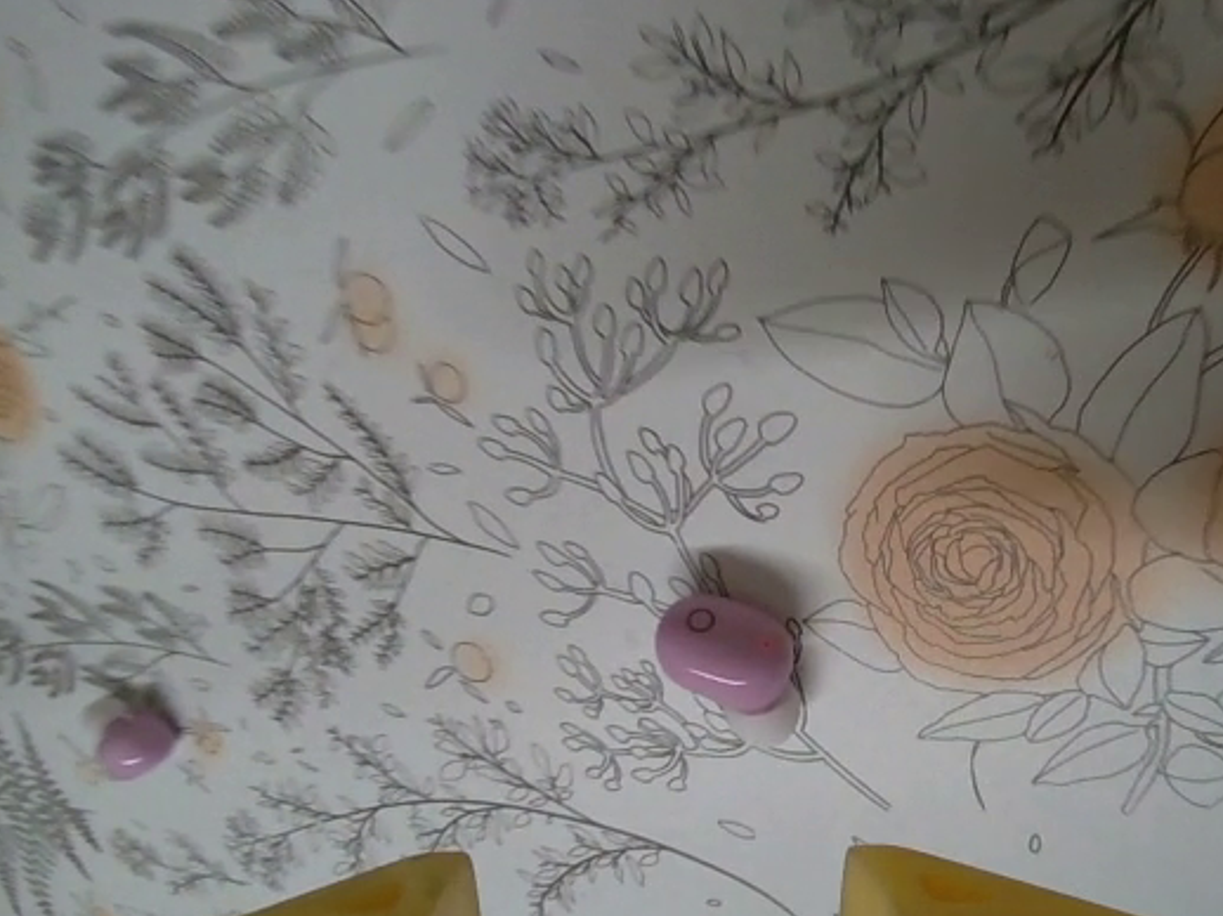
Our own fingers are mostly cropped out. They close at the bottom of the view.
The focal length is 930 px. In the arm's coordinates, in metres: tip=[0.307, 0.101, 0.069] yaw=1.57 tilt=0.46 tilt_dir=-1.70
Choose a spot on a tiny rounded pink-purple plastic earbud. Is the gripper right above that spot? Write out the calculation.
Tiny rounded pink-purple plastic earbud: at (723, 648)
Where the gripper would land: (825, 639)
Error right in the image: about -0.013 m
Error up in the image: about 0.002 m
Image right, in the arm's axes = (cos(yaw), sin(yaw)) = (cos(1.57), sin(1.57)) = (0.001, 1.000)
Image up, in the arm's axes = (-sin(yaw), cos(yaw)) = (-1.000, 0.001)
Move = error right * image right + error up * image up = -0.013 * (0.001, 1.000) + 0.002 * (-1.000, 0.001) = (-0.002, -0.013) m
Goal = tip + move = (0.307, 0.101) + (-0.002, -0.013) = (0.305, 0.088) m
Distance to move = sqrt((-0.002)^2 + (-0.013)^2) = 0.013 m
Lined up (within 0.02 m)? 0.013 < 0.02, so yes
